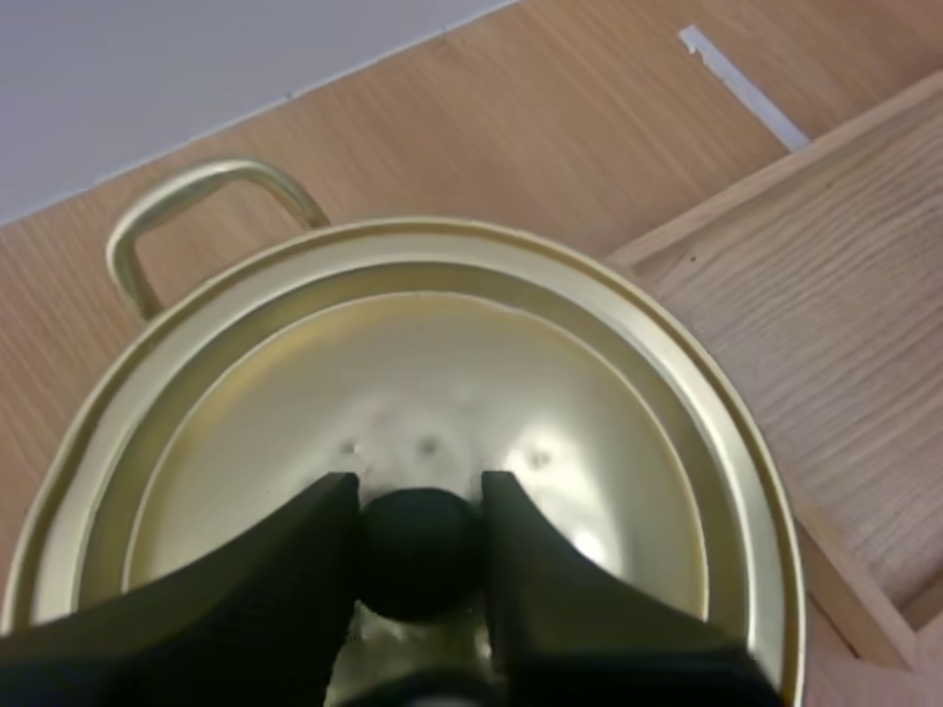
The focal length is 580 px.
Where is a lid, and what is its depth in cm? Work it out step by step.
Pixel: (401, 352)
Edge pixels: (81, 410), (775, 473)
Size in pixels = sqrt((775 - 81)^2 + (473 - 410)^2) = 697 px
Real size ≈ 16.3 cm
Depth = focal length * real size / size in pixels = 580 * 16.3 / 697 = 13.6 cm
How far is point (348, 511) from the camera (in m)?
0.115
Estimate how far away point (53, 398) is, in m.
0.209
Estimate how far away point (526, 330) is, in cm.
15.0
